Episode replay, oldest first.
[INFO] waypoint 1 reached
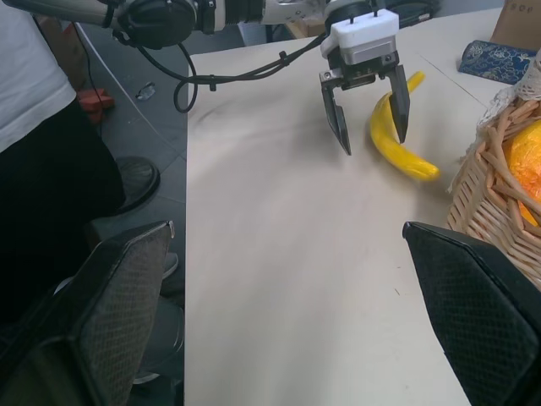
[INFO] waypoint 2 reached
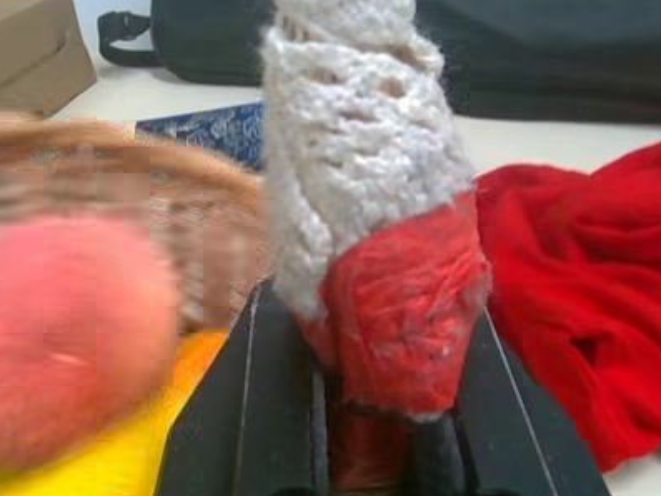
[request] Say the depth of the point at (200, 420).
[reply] 6.2cm
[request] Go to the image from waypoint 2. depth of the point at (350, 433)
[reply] 6.8cm
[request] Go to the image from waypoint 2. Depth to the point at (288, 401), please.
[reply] 6.2cm
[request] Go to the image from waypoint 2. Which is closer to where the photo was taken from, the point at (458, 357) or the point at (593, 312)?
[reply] The point at (458, 357)
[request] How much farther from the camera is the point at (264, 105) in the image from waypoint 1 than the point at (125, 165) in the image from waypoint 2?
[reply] 28.6cm
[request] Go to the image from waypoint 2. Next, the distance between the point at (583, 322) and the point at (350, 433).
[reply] 20.3cm
